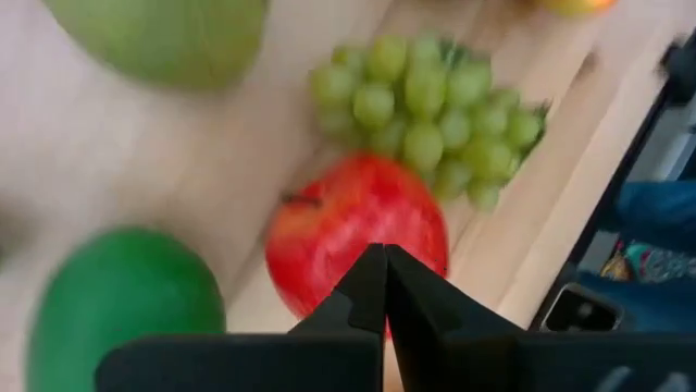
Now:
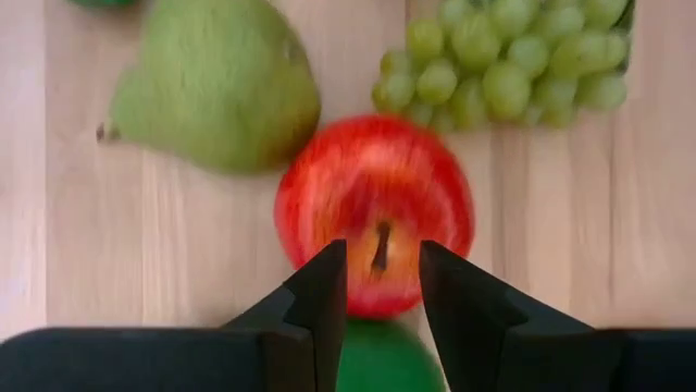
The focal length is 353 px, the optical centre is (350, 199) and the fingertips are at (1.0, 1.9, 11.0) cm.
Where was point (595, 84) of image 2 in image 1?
[484, 186]
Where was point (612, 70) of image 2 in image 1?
[500, 182]
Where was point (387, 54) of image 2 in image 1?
[345, 47]
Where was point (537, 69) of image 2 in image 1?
[454, 147]
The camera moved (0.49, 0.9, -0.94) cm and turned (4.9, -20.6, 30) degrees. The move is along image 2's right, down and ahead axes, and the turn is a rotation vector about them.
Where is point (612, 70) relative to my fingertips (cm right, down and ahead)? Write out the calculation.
In image 1: (500, 182)
Lens distortion: small, but there's too little parallax to triangulate reliably
Estimated depth ≈ 15.3 cm
Right of the camera ≈ 11.5 cm
Down from the camera ≈ -5.7 cm
Offset = (right, down, depth) - fingertips = (11.5, -5.7, 15.3) - (1.0, 1.9, 11.0) = (10.5, -7.6, 4.3) cm
Would closing now pinch that exact spot? no
